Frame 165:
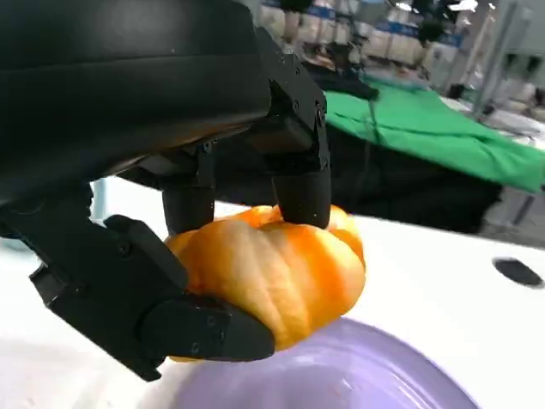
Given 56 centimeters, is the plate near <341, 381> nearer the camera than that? yes
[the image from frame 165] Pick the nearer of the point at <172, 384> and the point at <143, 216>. the point at <172, 384>
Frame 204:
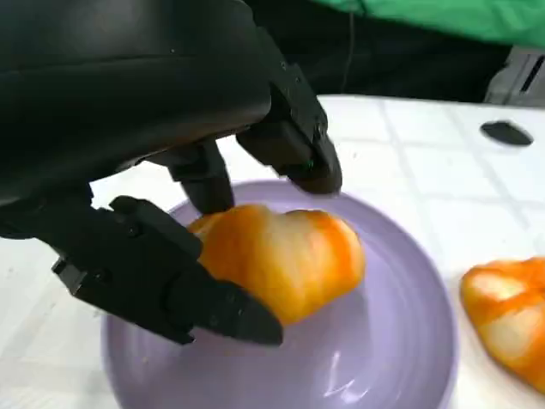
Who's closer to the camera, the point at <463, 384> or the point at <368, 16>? the point at <463, 384>
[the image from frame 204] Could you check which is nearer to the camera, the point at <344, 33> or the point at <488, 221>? the point at <488, 221>
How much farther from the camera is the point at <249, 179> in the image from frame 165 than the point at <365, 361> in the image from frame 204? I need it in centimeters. 44.0 centimeters
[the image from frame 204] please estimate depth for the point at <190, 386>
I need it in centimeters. 17.5 centimeters
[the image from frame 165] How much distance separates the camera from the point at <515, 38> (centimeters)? 99.9 centimeters
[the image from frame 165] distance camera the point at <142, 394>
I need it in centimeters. 21.3 centimeters
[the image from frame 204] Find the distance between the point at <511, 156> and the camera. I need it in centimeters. 37.2 centimeters
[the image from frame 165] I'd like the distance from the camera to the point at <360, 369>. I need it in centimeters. 24.5 centimeters
